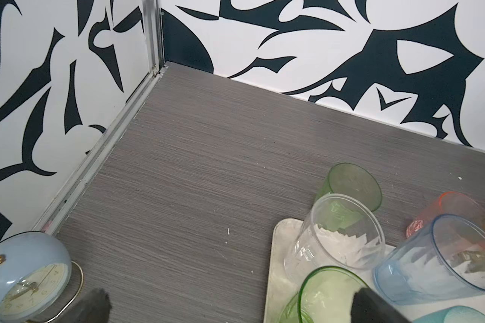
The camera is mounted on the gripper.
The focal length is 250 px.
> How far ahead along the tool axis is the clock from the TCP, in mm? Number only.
117
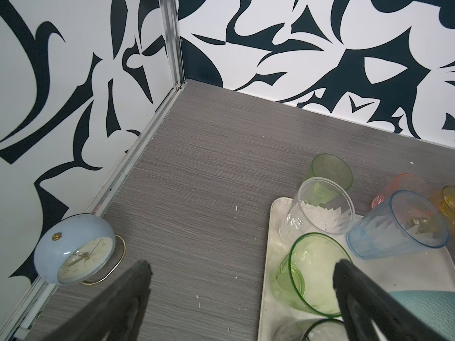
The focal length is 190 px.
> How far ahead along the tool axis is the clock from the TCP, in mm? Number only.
112
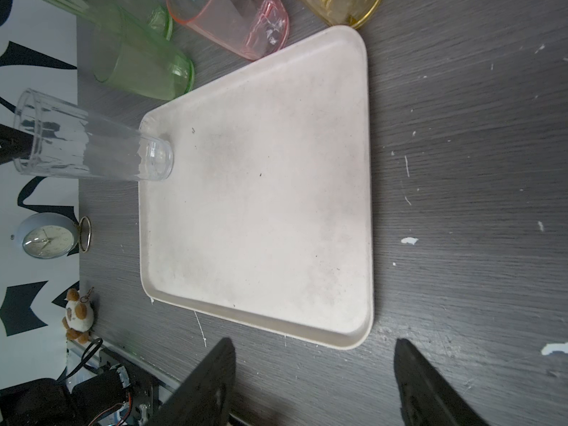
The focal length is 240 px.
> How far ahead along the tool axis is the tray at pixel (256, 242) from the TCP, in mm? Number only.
170
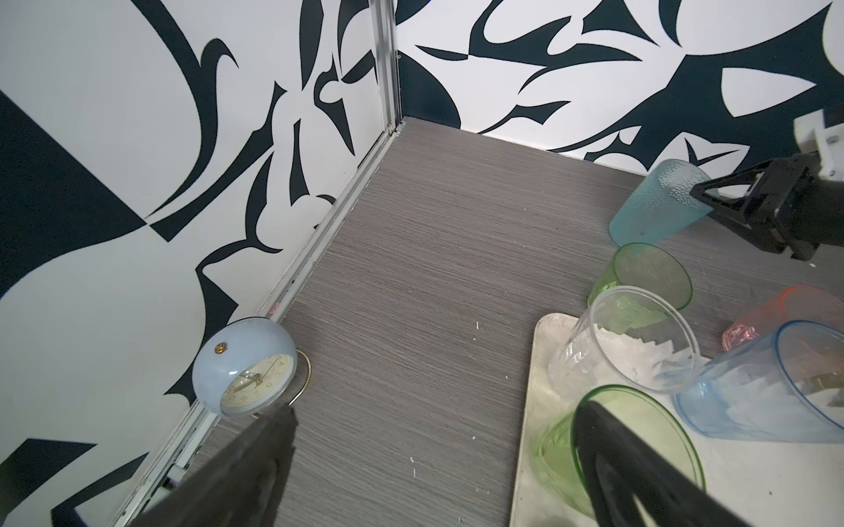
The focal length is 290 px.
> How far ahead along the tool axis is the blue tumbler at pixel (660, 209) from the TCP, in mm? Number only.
301
